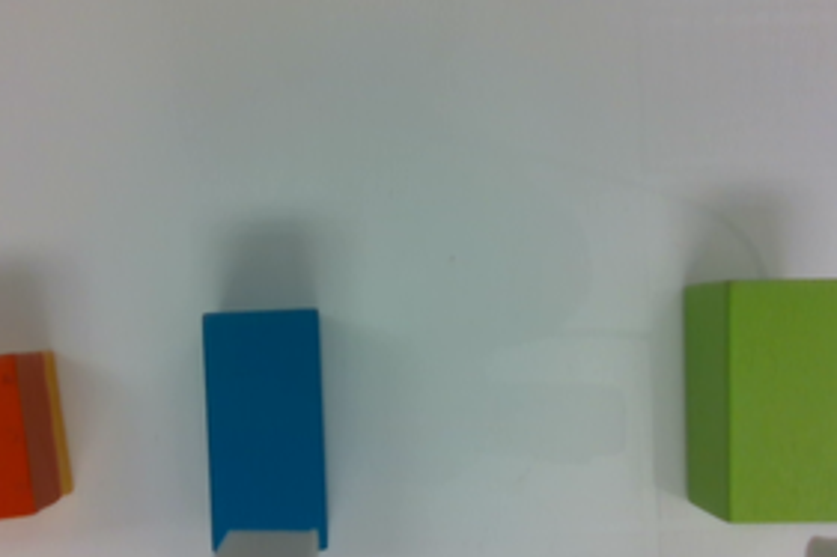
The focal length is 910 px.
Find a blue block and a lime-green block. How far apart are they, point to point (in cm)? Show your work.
Blue block: at (266, 424), depth ≈ 22.6 cm
Lime-green block: at (761, 400), depth ≈ 22.8 cm
Difference in the image plane ≈ 12.3 cm
Depth difference = 22.8 - 22.6 = 0.2 cm
Distance = sqrt(difference in the image plane^2 + depth difference^2) = sqrt(12.3^2 + 0.2^2) = 12.3 cm
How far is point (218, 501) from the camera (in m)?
0.226
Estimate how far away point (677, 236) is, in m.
0.253
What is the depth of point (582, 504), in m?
0.253
